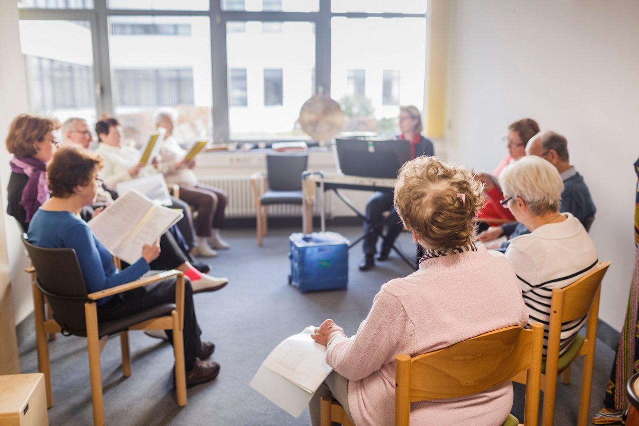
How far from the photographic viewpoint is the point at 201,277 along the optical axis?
10.2 ft

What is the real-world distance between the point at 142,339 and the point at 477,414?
216cm

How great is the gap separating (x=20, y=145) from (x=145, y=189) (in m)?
0.98

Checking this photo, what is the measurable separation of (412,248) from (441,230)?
352 centimetres

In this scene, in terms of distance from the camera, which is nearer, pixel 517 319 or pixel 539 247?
pixel 517 319

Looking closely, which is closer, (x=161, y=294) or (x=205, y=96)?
(x=161, y=294)

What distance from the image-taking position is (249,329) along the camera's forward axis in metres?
3.14

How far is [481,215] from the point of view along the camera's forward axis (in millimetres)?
3359

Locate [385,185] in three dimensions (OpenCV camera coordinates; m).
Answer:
(0.42, -0.17, 3.55)

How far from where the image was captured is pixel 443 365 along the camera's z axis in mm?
1194

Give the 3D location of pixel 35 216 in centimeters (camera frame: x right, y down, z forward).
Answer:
(-110, 1, 217)

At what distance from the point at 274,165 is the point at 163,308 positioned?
310 cm

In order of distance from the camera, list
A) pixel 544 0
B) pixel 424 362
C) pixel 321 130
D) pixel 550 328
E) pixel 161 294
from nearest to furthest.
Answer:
pixel 424 362 → pixel 550 328 → pixel 161 294 → pixel 544 0 → pixel 321 130

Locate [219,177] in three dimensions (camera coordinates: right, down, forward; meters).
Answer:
(-0.99, -0.35, 5.52)

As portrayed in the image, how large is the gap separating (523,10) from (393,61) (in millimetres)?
1975

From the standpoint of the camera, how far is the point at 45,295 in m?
2.12

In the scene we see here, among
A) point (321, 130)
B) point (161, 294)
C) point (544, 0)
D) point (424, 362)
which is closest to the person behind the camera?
point (424, 362)

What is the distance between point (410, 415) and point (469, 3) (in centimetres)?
454

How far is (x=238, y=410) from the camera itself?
230 centimetres

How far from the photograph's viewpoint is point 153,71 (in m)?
5.63

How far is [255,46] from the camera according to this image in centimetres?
569

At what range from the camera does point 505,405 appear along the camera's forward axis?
4.50 ft
